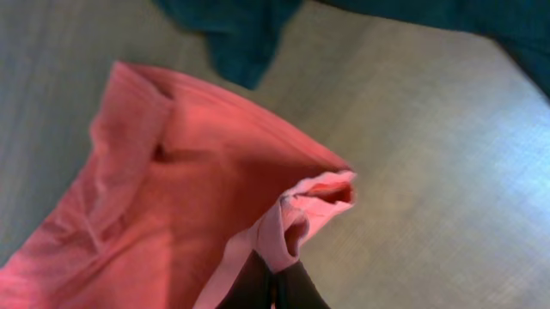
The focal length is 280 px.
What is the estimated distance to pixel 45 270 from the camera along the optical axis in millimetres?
328

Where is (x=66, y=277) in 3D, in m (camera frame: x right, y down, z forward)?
(-0.240, 0.145, 0.322)

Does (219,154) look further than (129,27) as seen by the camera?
No

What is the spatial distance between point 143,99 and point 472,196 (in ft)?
0.925

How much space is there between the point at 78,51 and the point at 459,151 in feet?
1.235

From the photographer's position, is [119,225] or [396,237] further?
[119,225]

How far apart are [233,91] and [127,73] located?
0.105 m

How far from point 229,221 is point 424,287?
0.168 m

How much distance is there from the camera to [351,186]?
22.3 centimetres

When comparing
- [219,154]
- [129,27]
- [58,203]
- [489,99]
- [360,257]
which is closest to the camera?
[489,99]

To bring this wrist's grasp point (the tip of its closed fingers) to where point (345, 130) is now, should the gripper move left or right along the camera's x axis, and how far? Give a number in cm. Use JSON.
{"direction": "right", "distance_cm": 5.9}

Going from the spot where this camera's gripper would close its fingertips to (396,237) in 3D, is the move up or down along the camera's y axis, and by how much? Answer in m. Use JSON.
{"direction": "down", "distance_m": 0.031}

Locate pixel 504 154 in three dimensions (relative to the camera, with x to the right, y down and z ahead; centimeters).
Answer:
(16.1, 0.0, 19.2)

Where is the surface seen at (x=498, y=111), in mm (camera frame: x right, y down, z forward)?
(156, -29, 191)

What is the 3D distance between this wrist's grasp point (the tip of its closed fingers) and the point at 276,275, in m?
0.023

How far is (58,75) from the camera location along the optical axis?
31.2 cm

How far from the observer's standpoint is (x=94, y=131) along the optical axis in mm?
264

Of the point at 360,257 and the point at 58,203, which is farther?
the point at 58,203

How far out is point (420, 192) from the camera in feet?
0.688

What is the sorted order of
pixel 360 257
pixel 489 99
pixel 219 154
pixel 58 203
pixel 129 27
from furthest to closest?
1. pixel 58 203
2. pixel 129 27
3. pixel 219 154
4. pixel 360 257
5. pixel 489 99

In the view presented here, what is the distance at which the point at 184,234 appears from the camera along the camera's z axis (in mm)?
274

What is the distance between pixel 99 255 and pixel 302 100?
0.887 ft

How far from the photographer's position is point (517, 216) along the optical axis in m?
0.192

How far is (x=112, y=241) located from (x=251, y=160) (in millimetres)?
181

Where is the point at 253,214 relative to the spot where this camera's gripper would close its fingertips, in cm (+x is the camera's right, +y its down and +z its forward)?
(-1.6, 1.9, 15.5)

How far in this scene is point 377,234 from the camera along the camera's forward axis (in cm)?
22.1

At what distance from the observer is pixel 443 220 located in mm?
207
